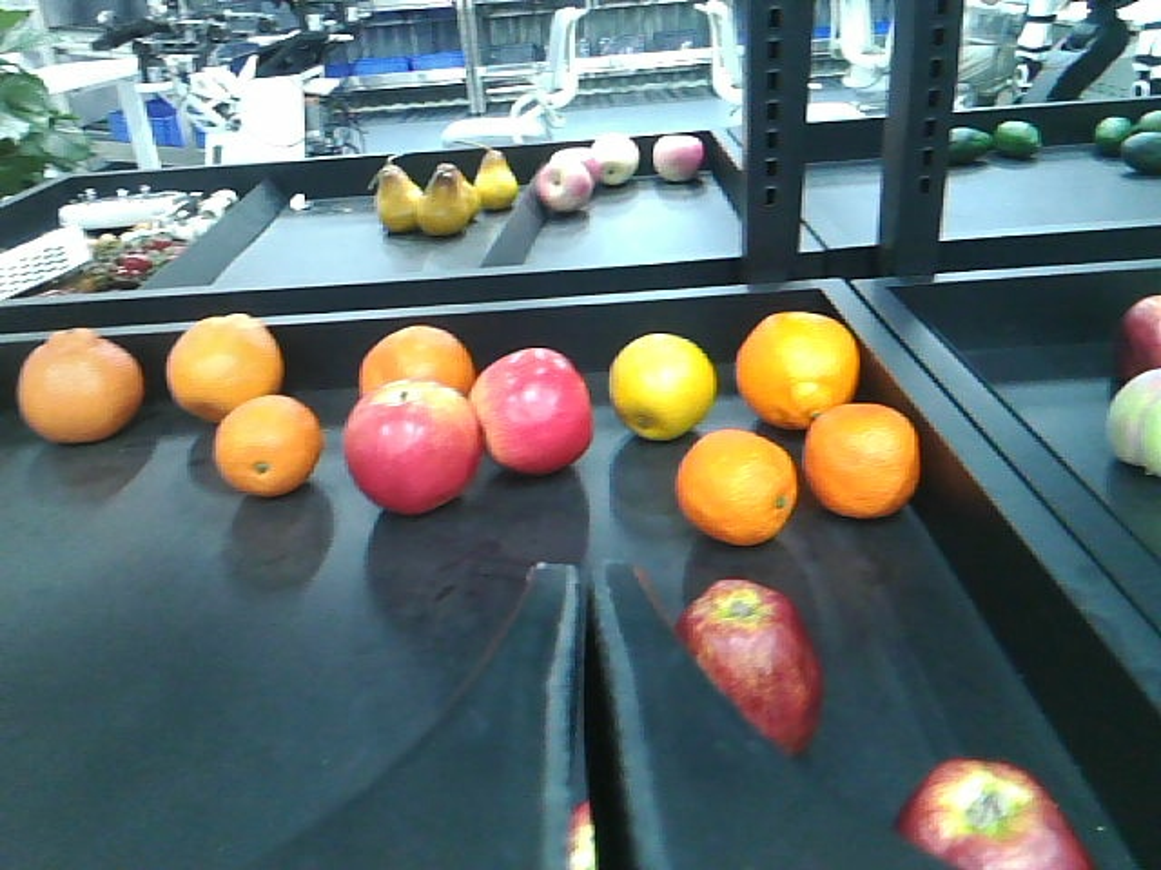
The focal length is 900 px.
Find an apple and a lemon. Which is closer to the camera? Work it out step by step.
Apple: pixel (976, 814), depth ≈ 30.4 cm
Lemon: pixel (663, 379), depth ≈ 68.2 cm
Comparison: 30.4 < 68.2
Answer: apple
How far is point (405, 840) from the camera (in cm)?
6.0
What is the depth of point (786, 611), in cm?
41.2
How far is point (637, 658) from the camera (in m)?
0.091
